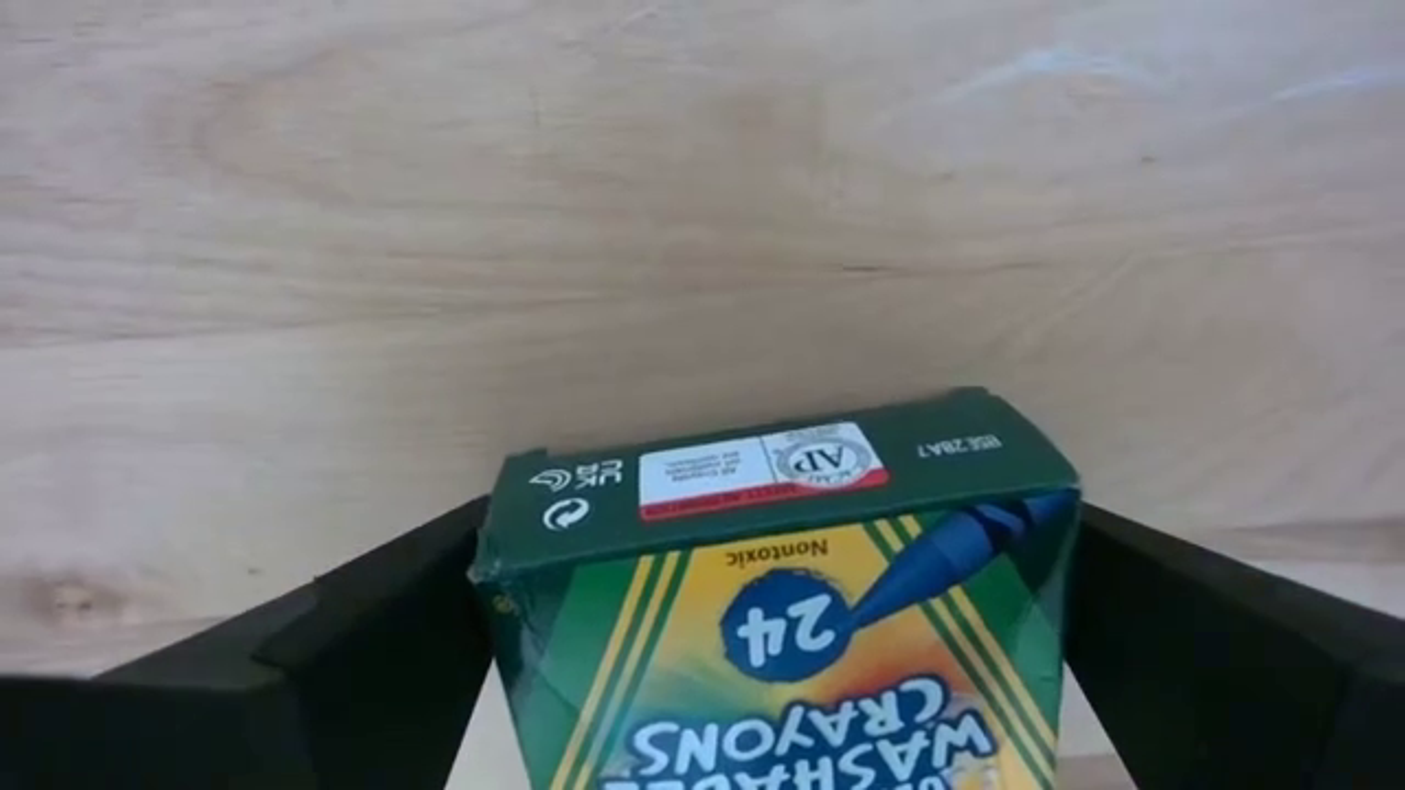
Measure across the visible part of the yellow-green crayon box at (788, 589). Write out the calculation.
Physical size ≈ 7.0 cm
Endpoints: (479, 589), (1063, 589)
Size in the image = 1063 − 479 = 584 px
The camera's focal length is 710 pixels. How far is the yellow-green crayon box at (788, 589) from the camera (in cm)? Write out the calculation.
Distance = focal length × physical size ÷ size in the image = 710 × 7.0 ÷ 584 = 8.5 cm
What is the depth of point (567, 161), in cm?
9.4
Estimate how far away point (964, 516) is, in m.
0.08
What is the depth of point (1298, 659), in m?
0.06
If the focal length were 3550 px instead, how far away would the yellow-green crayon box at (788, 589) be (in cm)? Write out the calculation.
Distance = focal length × physical size ÷ size in the image = 3550 × 7.0 ÷ 584 = 42.6 cm
